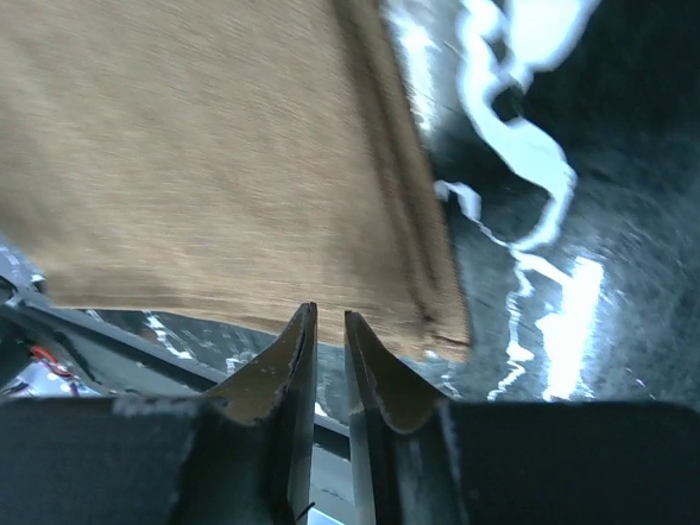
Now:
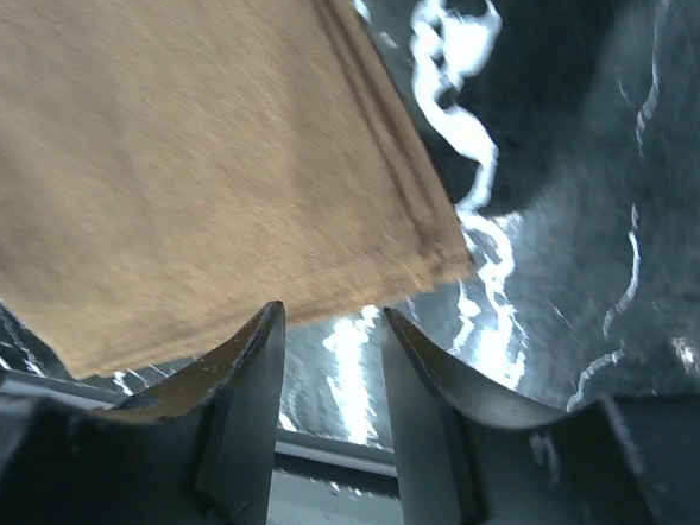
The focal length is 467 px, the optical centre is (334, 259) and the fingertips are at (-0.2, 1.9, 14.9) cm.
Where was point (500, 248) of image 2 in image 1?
[566, 298]
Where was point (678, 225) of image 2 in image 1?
out of view
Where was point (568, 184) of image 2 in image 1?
[682, 237]
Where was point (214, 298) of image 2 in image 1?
[200, 282]
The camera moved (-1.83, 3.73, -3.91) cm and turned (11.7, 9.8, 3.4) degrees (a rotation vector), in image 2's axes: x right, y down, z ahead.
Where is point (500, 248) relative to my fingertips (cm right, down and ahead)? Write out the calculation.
Match in image 1: (566, 298)
Lens distortion: small
Without the rotation = (566, 298) rotated by (-11.7, -9.8, -3.4) degrees = (484, 380)
Disparity in y = 380 − 248 = 132 px
Pixels from centre = 380 − 259 = 121 px
Depth = (focal length × move down − pixels from centre × move ahead) / disparity = (467 × 3.73 − 121 × (-3.91)) / 132 = (1741.91 − (-473.11)) / 132 = 2215.02 / 132 = 16.8 cm
Right of the camera = (x − centre x) × depth / focal length = (500 − 334) × 16.8 / 467 = 6.0 cm
Down from the camera = (y − centre y) × depth / focal length = (248 − 259) × 16.8 / 467 = -0.4 cm
Offset = (right, down, depth) − fingertips = (6.0, -0.4, 16.8) − (-0.2, 1.9, 14.9) = (6.2, -2.3, 1.9) cm
Would the fingertips close on that exact spot? no
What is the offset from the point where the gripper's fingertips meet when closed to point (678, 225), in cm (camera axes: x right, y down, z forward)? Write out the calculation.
Match in image 1: out of view, so can't triangulate
Depth ≈ 14.6 cm
Right of the camera ≈ 10.9 cm
Down from the camera ≈ -1.1 cm
Offset = (right, down, depth) − fingertips = (10.9, -1.1, 14.6) − (-0.2, 1.9, 14.9) = (11.1, -3.0, -0.3) cm
Would the fingertips close on that exact spot? no
